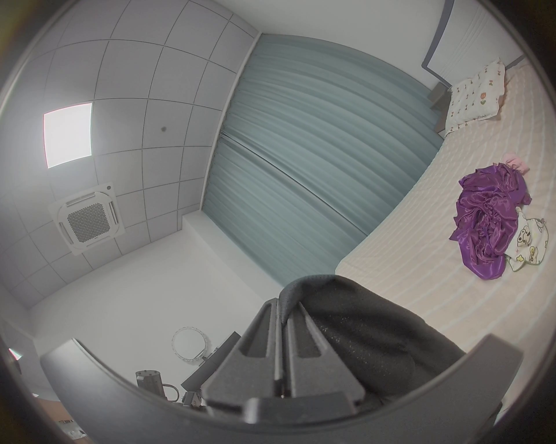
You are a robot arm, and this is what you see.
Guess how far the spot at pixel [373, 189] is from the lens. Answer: The depth is 1371 millimetres.
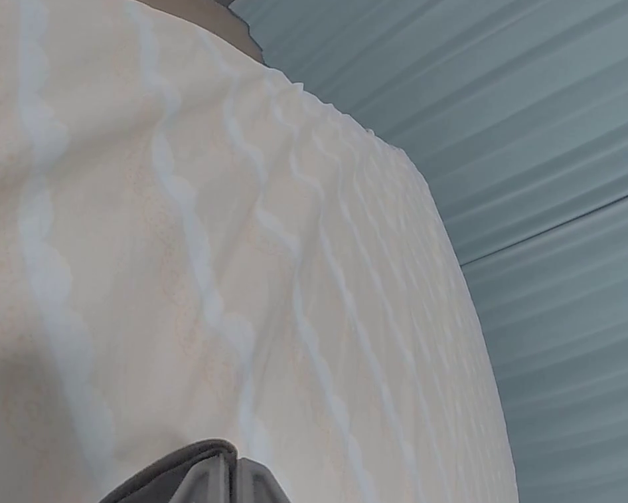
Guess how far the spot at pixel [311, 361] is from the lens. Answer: The depth is 199 millimetres.
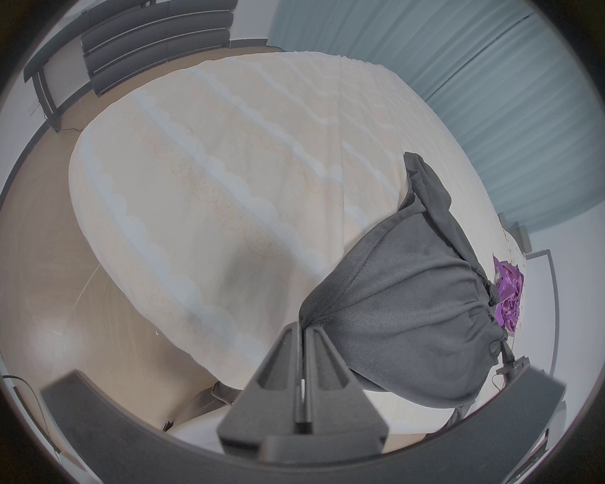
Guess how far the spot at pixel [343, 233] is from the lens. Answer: The depth is 136 millimetres.
